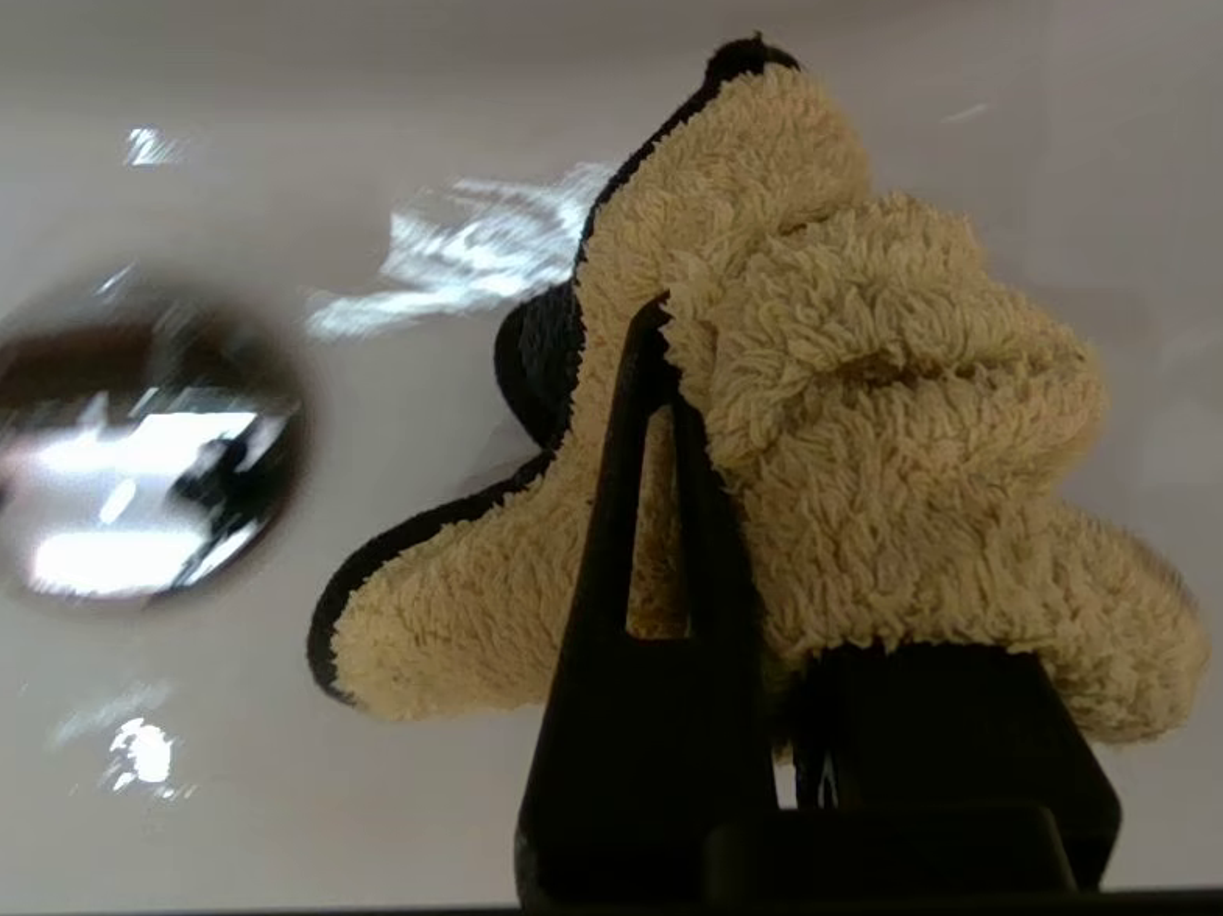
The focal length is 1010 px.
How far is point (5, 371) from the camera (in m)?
0.204
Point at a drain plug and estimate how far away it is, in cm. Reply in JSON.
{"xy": [122, 438], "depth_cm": 20.7}
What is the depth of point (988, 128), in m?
0.213
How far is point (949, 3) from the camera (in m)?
0.201
